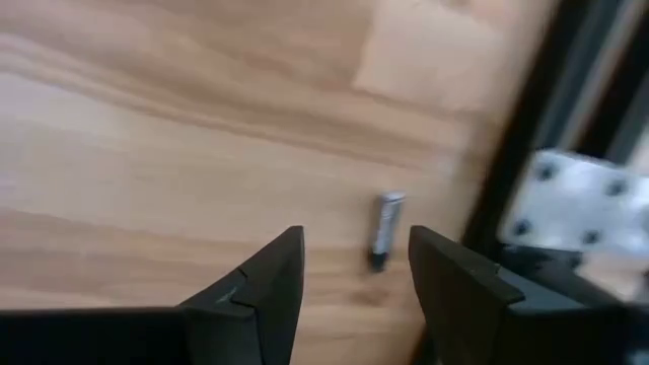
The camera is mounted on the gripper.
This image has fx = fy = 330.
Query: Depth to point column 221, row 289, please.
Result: Maybe 6.4 cm.
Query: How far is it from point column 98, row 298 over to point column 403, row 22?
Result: About 18.5 cm.
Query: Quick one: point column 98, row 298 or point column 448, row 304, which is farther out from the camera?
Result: Looks like point column 98, row 298.
